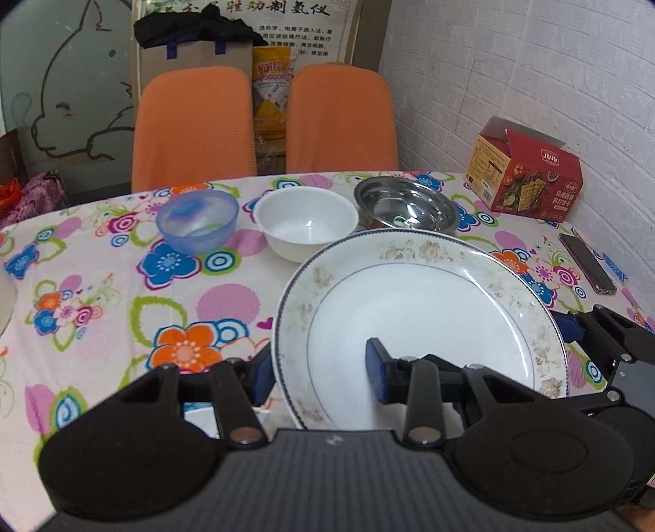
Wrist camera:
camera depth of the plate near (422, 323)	0.18 metres
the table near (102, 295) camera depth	0.27 metres
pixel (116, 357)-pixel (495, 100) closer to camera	pixel (116, 357)
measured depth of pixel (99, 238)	0.33 metres
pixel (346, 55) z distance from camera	1.14 metres
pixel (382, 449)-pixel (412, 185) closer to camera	pixel (382, 449)
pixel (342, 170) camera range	0.96 metres
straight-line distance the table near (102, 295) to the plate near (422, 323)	0.33 metres
